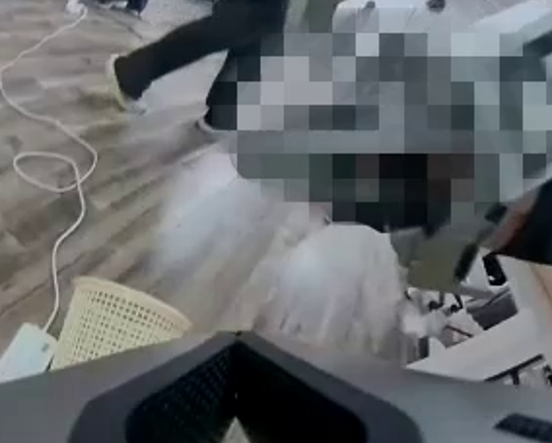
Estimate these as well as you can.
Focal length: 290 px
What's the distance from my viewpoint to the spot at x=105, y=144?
The spot at x=105, y=144 sits 920mm from the camera.
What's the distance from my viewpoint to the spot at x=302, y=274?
The spot at x=302, y=274 sits 1212mm from the camera.
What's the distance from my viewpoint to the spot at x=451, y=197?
The spot at x=451, y=197 sits 119mm from the camera.
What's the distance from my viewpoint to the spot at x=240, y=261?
The spot at x=240, y=261 sits 1039mm from the camera.
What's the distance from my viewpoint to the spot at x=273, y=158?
The spot at x=273, y=158 sits 151mm from the camera.
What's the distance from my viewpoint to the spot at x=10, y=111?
The spot at x=10, y=111 sits 705mm from the camera.
